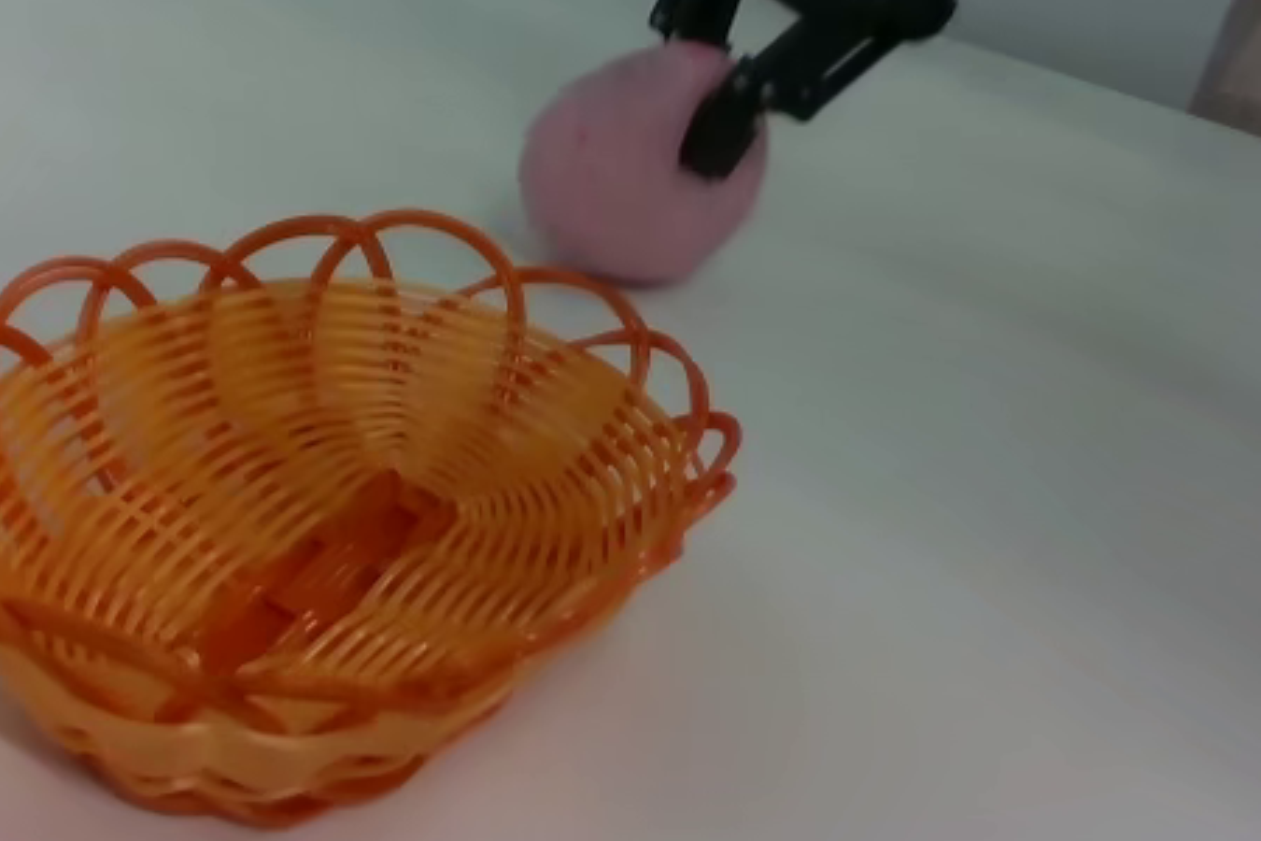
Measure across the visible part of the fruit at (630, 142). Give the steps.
Real size ≈ 6.0 cm
Endpoints: (592, 73), (699, 264)
Size in pixels = sqrt((699 - 592)^2 + (264 - 73)^2) = 219 px
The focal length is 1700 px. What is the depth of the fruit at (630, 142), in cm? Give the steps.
Distance from the camera = focal length * real size / size in pixels = 1700 * 6.0 / 219 = 46.6 cm
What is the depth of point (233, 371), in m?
0.343
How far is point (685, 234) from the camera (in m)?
0.452
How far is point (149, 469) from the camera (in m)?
0.317
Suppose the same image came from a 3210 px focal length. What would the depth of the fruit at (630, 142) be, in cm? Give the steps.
Distance from the camera = focal length * real size / size in pixels = 3210 * 6.0 / 219 = 87.9 cm
